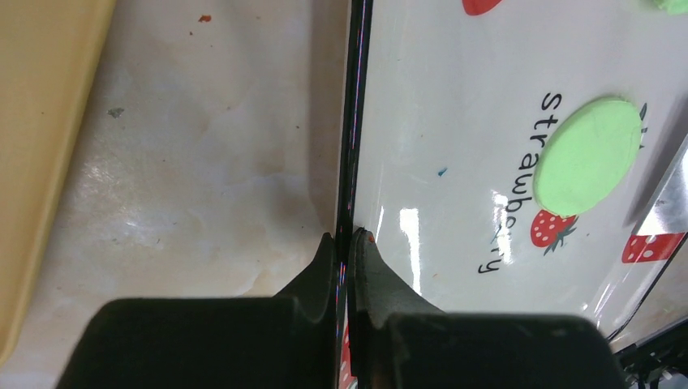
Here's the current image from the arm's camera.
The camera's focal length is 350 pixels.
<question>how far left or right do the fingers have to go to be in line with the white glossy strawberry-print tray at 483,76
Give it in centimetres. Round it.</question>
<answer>The left-right offset of the white glossy strawberry-print tray at 483,76 with respect to the end effector is 5 centimetres to the right.</answer>
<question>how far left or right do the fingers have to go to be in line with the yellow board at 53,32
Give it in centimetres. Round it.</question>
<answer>The left-right offset of the yellow board at 53,32 with respect to the end effector is 8 centimetres to the left.</answer>
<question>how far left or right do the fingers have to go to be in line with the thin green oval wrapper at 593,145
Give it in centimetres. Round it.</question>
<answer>The left-right offset of the thin green oval wrapper at 593,145 with respect to the end effector is 13 centimetres to the right.</answer>
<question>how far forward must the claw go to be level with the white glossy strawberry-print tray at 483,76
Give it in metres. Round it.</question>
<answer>The forward offset of the white glossy strawberry-print tray at 483,76 from the gripper's fingertips along the approach axis is 0.05 metres.</answer>
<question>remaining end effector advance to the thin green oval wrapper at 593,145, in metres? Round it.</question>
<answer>Ignoring sideways offset, the thin green oval wrapper at 593,145 is ahead of the fingertips along the gripper's pointing direction by 0.05 metres.</answer>
